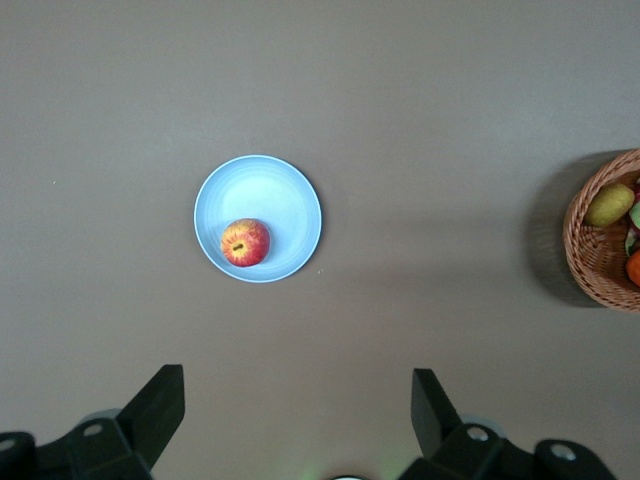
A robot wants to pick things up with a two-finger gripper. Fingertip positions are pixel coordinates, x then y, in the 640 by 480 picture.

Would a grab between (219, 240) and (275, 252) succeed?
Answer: Yes

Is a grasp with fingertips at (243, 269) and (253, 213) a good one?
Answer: Yes

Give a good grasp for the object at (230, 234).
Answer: [[228, 218], [266, 264]]

